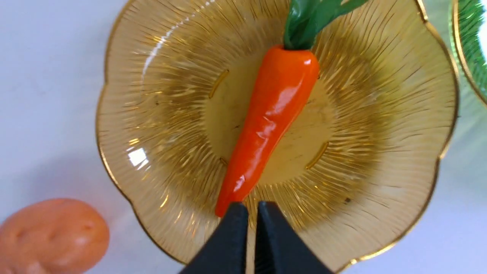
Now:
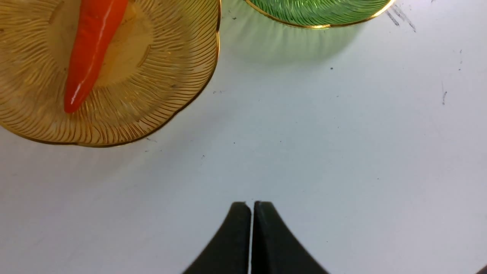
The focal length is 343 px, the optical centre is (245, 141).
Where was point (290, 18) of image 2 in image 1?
out of view
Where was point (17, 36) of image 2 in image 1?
[171, 112]
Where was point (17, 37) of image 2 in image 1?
[171, 113]
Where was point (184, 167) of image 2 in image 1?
out of view
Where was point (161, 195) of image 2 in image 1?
out of view
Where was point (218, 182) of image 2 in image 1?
out of view
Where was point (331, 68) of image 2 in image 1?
out of view
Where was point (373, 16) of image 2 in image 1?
out of view
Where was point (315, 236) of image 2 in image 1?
out of view
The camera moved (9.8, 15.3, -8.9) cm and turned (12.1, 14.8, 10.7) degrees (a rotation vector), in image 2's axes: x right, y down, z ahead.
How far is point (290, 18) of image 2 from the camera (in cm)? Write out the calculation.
Match in image 1: out of view, so can't triangulate
Depth ≈ 36.7 cm
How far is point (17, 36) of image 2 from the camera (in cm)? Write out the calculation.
Match in image 1: (171, 112)
Lens distortion: small
Corrected for the turn = (171, 112) rotated by (-12.1, -14.8, -10.7) degrees = (72, 210)
Shift in y = 210 - 36 = 174 px
Pixels from centre = 210 - 141 = 69 px
Depth = (focal length * move down - pixels from centre * move ahead) / shift = (343 * 15.3 - 69 * (-8.9)) / 174 = (5247.9 - (-614.1)) / 174 = 5862 / 174 = 33.7 cm
